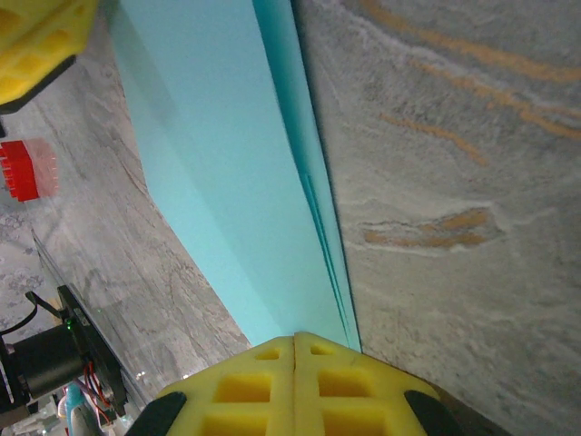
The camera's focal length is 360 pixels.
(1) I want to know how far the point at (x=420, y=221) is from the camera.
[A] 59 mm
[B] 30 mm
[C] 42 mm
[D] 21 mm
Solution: A
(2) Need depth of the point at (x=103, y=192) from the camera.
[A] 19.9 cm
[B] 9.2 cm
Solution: A
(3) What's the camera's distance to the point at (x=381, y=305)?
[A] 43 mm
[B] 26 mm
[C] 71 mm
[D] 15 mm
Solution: C
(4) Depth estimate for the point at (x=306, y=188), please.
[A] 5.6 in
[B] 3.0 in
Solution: B
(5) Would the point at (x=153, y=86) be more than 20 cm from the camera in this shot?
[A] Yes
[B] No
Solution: B
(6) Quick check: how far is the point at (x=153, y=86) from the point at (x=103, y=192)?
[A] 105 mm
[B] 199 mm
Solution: A
